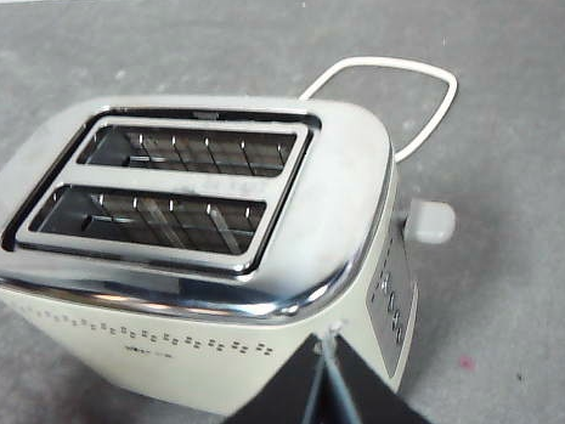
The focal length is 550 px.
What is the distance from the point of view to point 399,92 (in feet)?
2.004

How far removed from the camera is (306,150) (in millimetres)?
319

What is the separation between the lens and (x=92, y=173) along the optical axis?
1.150 ft

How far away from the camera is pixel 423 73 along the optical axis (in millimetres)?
619

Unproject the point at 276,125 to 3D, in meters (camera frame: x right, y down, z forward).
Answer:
(-0.003, -0.052, 0.338)

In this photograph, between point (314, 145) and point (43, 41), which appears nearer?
point (314, 145)

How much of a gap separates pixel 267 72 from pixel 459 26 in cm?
24.1

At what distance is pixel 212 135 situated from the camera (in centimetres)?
35.4

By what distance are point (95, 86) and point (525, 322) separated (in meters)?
0.638

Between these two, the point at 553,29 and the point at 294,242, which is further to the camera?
the point at 553,29

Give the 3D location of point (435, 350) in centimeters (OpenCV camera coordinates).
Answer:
(11.7, 10.7, 40.8)

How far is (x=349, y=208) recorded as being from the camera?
0.279 meters

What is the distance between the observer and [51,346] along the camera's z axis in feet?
1.698

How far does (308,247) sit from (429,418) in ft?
0.633

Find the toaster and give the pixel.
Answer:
(191, 241)

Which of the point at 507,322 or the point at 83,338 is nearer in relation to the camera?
the point at 83,338

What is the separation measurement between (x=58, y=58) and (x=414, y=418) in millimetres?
895

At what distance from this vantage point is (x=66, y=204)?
0.355 metres
